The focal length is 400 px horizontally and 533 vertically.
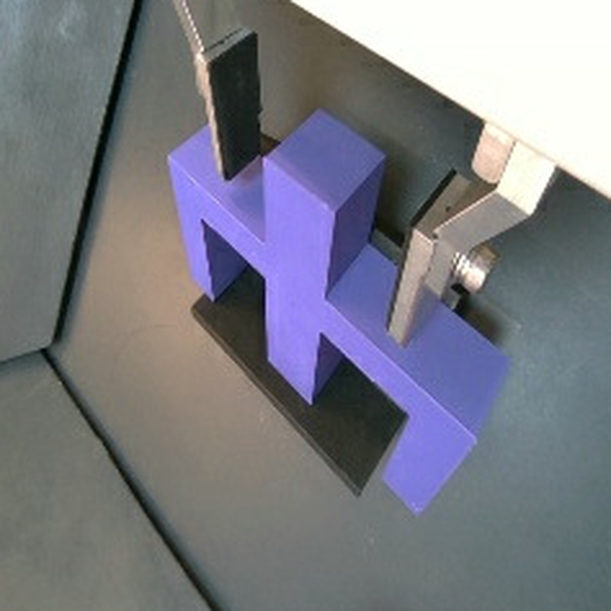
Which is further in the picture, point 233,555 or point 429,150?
point 233,555

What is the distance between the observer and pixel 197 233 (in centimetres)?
20.3

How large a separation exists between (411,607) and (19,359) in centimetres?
35.5

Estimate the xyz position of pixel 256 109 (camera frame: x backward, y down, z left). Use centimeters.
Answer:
(-16.0, -5.9, 2.0)

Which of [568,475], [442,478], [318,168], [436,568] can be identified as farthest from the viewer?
[436,568]

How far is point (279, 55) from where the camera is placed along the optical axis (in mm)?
237

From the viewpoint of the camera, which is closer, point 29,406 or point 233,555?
point 233,555

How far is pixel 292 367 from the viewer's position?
20.0 centimetres

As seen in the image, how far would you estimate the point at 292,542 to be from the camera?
9.95 inches

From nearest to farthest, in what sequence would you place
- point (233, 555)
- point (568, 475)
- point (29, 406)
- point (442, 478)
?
point (442, 478) < point (568, 475) < point (233, 555) < point (29, 406)

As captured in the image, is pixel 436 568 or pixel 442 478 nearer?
pixel 442 478

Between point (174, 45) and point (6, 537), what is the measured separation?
29.8 centimetres

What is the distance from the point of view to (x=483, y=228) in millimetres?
101

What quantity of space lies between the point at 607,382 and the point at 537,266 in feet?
0.152

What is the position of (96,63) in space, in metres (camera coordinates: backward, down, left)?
(-0.282, -0.130, 0.149)

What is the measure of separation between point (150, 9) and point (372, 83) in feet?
0.568

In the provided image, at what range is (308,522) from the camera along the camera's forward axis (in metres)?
0.247

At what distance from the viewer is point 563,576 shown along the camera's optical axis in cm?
18.7

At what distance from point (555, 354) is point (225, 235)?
0.505ft

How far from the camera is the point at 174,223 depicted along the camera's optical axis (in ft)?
0.926

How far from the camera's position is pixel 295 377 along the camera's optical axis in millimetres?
203

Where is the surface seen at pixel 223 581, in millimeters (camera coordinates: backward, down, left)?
(-282, 148, 59)

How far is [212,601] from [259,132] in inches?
9.91
